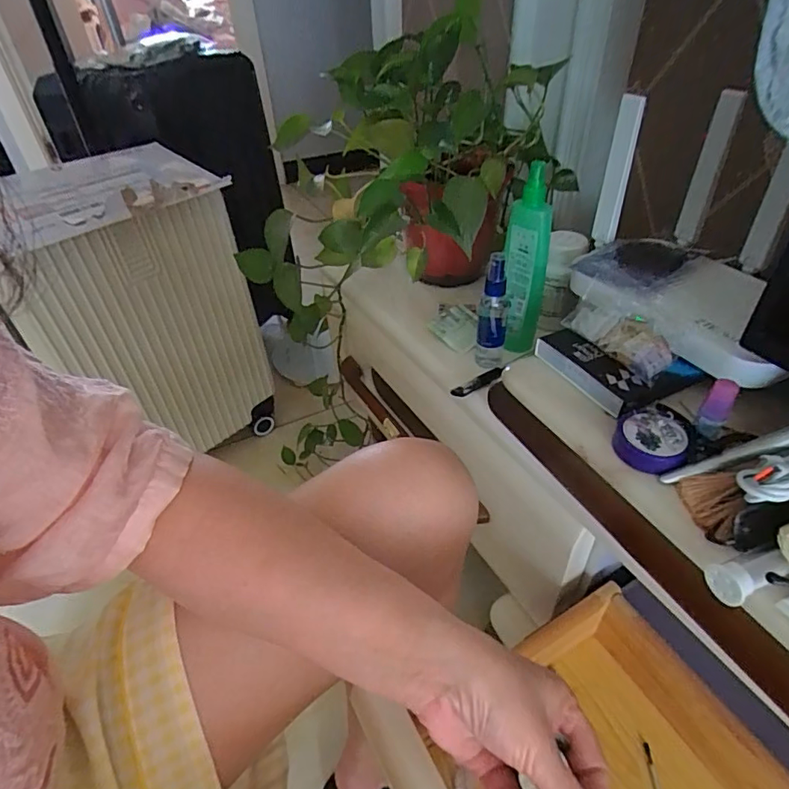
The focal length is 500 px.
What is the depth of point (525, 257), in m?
0.55
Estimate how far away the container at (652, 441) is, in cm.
38.4
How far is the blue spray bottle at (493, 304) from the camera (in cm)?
56.6
